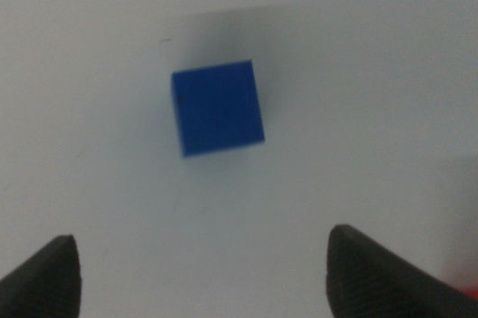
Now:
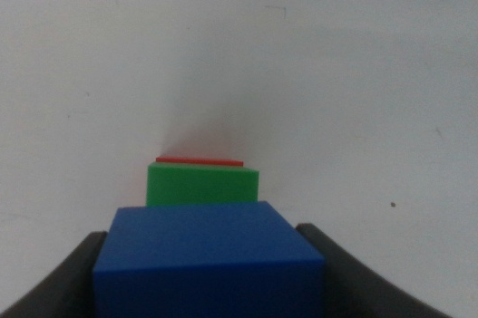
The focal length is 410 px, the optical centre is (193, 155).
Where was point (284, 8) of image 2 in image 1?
out of view
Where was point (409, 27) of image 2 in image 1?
out of view
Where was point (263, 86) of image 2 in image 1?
out of view
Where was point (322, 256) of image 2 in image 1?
on the gripper
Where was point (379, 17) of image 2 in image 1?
out of view
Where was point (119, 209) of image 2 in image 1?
moved
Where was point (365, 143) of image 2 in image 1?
out of view
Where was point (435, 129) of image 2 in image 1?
out of view
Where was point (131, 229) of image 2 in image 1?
moved
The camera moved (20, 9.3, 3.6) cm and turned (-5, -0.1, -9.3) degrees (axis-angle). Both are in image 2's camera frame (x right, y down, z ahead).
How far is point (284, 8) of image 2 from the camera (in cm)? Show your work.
Same point in image 1: out of view, so can't triangulate
Estimated depth ≈ 29.4 cm
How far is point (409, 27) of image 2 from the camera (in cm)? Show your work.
Same point in image 1: out of view, so can't triangulate
Estimated depth ≈ 30.1 cm
